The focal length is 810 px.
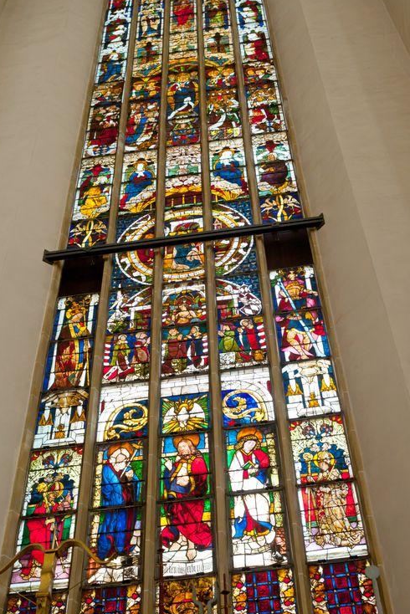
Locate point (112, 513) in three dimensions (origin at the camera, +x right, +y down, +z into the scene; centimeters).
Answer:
(-66, 146, 577)

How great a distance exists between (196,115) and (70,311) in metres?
3.23

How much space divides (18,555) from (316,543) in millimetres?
2006

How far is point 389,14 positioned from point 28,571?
23.2 ft

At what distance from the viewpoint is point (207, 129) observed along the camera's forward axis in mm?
9070

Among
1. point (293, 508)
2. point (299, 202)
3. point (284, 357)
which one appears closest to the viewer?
point (293, 508)

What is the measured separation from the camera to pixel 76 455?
20.4ft

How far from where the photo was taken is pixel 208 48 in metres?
10.4

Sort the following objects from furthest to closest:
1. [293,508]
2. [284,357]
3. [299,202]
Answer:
[299,202] → [284,357] → [293,508]

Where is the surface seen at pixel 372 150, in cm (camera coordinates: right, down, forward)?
(158, -147, 756)

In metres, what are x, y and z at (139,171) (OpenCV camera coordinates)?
(-0.71, -1.48, 8.75)

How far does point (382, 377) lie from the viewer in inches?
233

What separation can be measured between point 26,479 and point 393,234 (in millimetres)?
3544

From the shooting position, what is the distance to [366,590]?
17.1 ft

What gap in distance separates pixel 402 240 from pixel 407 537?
256 cm

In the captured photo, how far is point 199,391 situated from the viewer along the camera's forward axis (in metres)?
6.48

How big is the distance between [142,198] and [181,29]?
3556mm

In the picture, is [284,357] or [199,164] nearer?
[284,357]

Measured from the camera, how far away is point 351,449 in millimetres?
5894

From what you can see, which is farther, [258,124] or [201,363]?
[258,124]

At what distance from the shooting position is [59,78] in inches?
369

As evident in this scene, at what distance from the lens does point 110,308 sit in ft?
23.9
